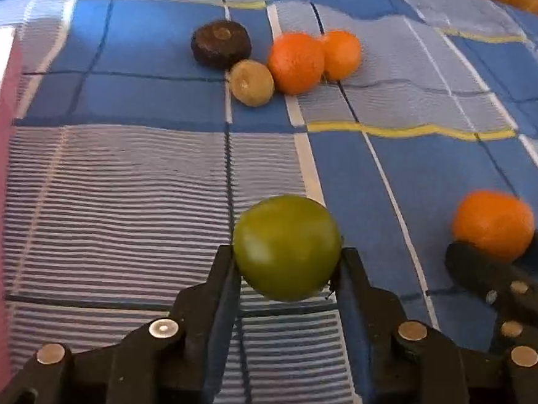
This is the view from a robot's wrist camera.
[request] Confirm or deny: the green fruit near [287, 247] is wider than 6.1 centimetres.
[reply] No
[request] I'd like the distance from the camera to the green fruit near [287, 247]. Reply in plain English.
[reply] The green fruit near [287, 247] has a depth from the camera of 101 millimetres.
